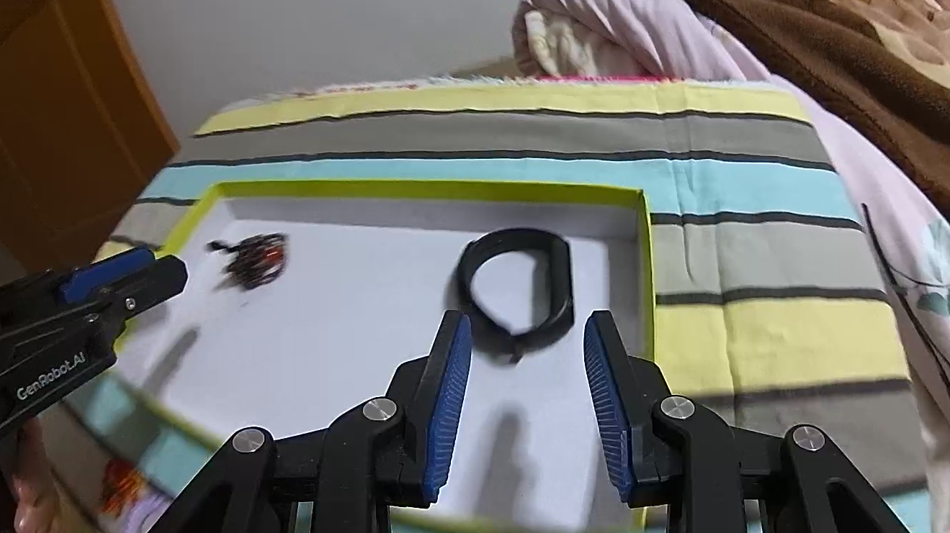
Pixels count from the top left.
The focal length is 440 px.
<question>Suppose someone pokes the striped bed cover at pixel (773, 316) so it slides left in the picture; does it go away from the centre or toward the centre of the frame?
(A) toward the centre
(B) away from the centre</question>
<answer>(A)</answer>
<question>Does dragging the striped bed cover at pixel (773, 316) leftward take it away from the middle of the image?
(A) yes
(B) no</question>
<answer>(B)</answer>
